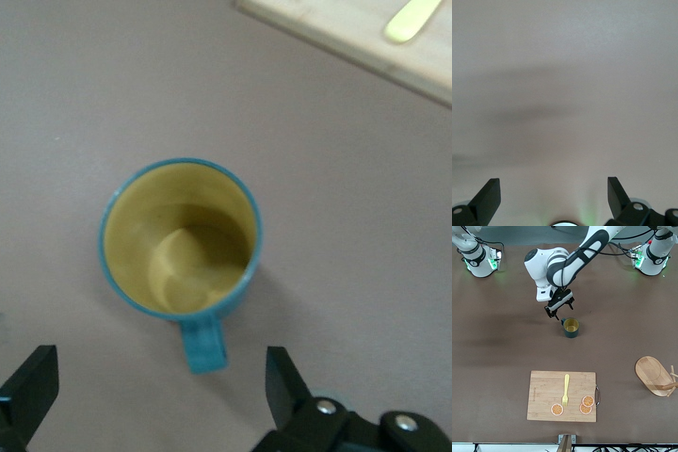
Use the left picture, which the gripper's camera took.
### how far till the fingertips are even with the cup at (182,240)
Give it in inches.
4.6

